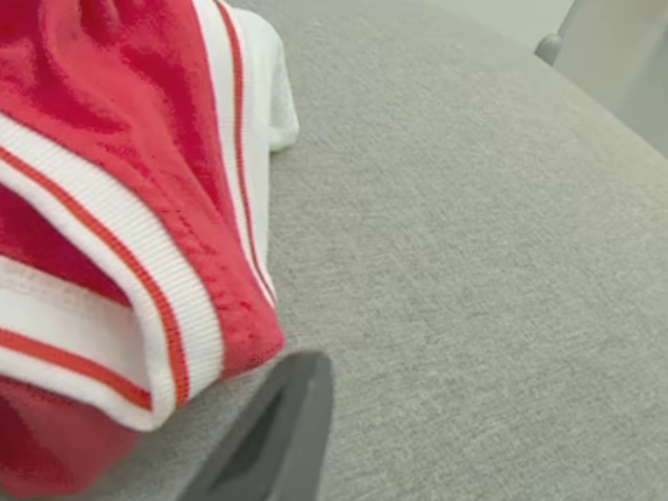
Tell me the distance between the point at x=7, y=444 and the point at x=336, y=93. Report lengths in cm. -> 25.7 centimetres
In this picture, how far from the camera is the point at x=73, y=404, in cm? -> 15.9 centimetres
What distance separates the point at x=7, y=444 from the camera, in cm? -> 17.3 centimetres
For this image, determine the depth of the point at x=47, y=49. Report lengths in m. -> 0.178 metres
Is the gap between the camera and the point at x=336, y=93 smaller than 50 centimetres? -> yes
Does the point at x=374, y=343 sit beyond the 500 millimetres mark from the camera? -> no
